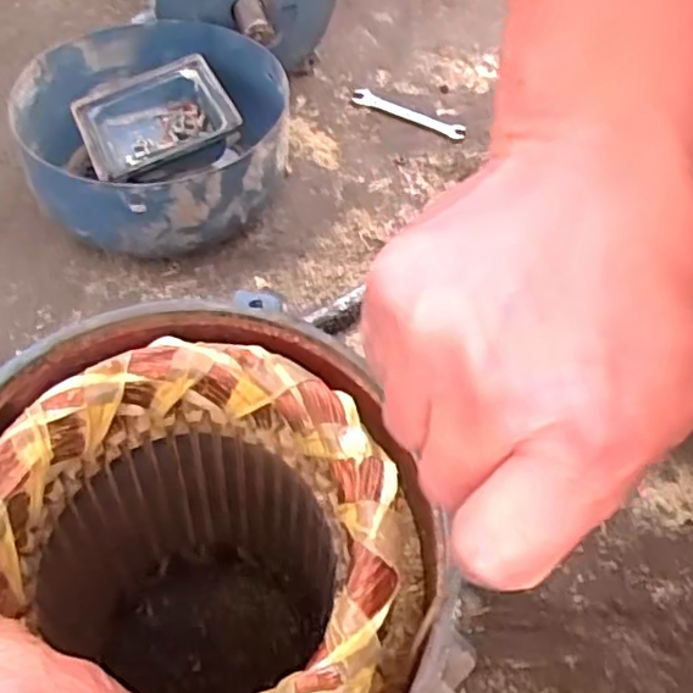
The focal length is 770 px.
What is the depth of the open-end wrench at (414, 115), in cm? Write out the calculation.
Opposite edges: (352, 93), (466, 135)
Actual size parallel to the image plane ≈ 11.9 cm
Size in the image = √((466 − 352)² + (135 − 93)²) = 121 px
Distance from the camera = focal length × actual size / size in the image = 770 × 11.9 / 121 = 75.7 cm
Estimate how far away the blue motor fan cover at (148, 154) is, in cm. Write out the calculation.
Opposite edges: (9, 125), (289, 125)
Actual size parallel to the image plane ≈ 23.5 cm
Size in the image = 289 − 9 = 280 px
Distance from the camera = focal length × actual size / size in the image = 770 × 23.5 / 280 = 64.6 cm
